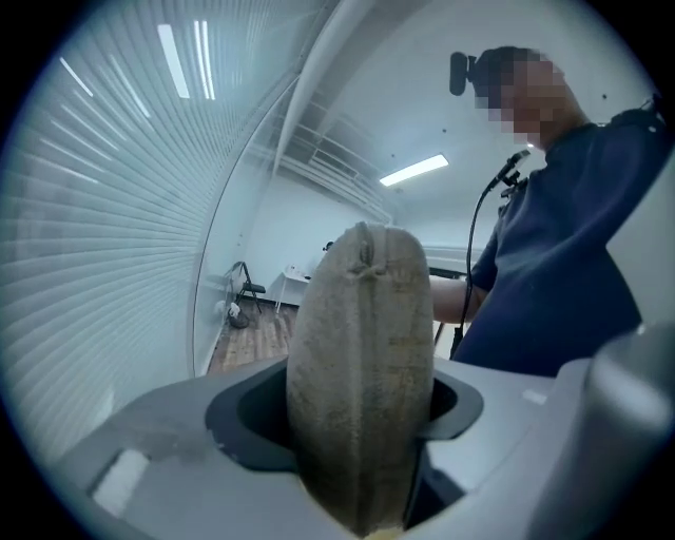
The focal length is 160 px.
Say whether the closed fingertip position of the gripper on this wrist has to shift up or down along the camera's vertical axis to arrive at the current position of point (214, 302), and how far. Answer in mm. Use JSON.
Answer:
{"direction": "down", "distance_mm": 192}

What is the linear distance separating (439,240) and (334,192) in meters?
2.393

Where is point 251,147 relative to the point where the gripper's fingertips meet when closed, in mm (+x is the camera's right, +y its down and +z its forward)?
(-561, -818, 630)

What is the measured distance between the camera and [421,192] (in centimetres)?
304.2

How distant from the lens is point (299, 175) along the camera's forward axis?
2.807m

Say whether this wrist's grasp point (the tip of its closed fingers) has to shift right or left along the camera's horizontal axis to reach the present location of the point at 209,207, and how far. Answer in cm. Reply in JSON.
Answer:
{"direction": "left", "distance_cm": 61.1}

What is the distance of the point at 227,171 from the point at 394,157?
2.836 meters

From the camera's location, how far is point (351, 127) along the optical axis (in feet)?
6.445

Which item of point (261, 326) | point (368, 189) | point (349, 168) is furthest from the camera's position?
point (368, 189)

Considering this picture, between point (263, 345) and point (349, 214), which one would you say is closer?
point (263, 345)

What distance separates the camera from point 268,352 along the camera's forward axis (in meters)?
1.579

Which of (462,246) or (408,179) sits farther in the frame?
(408,179)

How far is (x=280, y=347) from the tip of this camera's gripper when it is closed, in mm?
2012

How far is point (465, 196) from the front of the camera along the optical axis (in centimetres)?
236.8

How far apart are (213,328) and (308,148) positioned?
3169 mm

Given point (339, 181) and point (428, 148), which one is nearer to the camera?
point (428, 148)

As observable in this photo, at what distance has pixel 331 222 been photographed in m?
3.362

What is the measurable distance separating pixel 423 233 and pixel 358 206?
1622 millimetres

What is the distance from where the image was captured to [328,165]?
2.478 m

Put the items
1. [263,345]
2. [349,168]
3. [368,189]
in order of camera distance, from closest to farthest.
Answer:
[263,345], [349,168], [368,189]

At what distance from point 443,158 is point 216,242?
7.781 feet

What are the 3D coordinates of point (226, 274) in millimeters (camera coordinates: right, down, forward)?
(-1152, 19, 1374)

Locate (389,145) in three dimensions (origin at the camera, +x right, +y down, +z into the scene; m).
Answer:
(0.774, -2.113, 2.161)

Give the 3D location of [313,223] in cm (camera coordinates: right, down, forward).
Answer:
(-59.3, -102.2, 315.6)

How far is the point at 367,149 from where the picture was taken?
2.418m

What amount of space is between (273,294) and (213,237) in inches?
95.00

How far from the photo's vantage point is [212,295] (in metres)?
1.004
